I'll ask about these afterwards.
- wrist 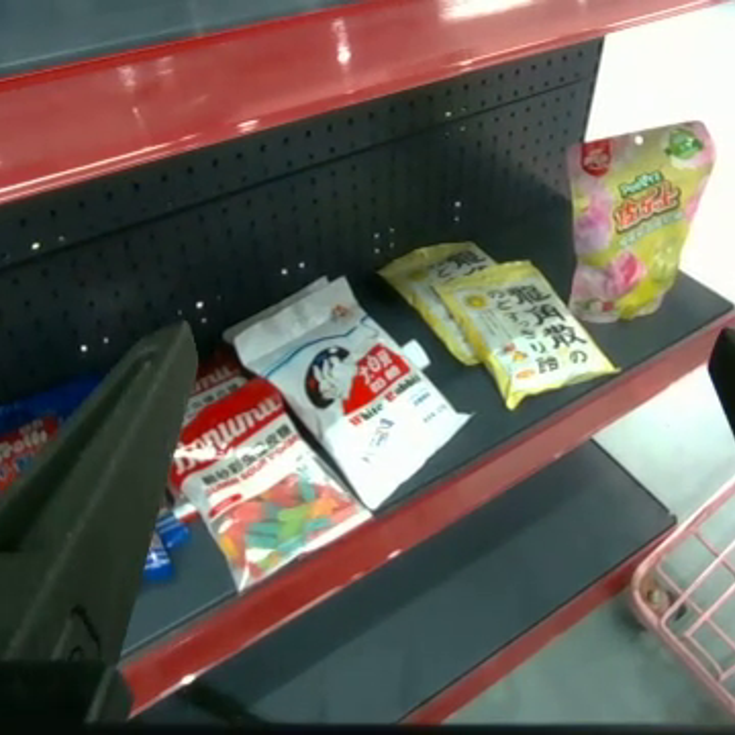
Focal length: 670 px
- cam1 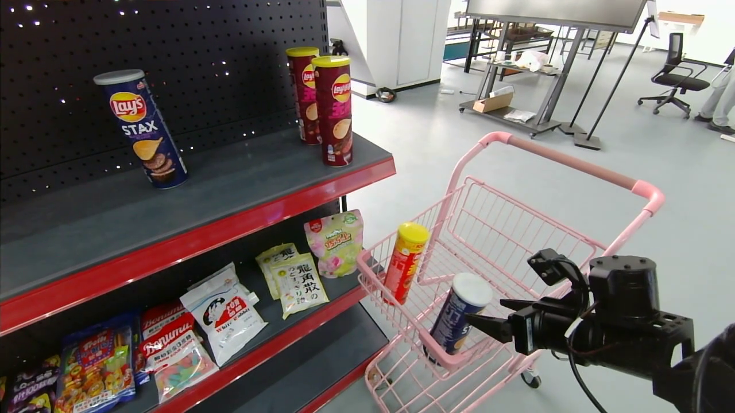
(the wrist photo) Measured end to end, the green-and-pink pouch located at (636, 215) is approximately 20 cm.
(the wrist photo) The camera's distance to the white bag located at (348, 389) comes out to 63 cm.
